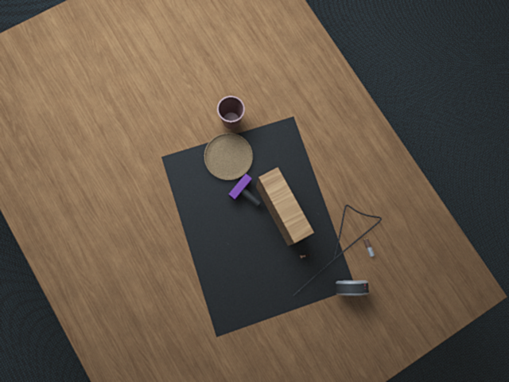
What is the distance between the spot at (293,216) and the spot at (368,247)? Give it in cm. 27cm
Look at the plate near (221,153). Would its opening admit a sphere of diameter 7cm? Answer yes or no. Yes
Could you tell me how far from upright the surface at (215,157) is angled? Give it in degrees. 90 degrees
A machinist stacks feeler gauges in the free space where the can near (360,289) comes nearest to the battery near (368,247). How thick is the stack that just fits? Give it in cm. 7cm
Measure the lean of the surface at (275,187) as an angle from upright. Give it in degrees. 90 degrees
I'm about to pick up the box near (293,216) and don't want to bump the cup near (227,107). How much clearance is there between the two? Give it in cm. 17cm
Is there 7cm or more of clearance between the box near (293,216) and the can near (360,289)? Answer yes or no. Yes
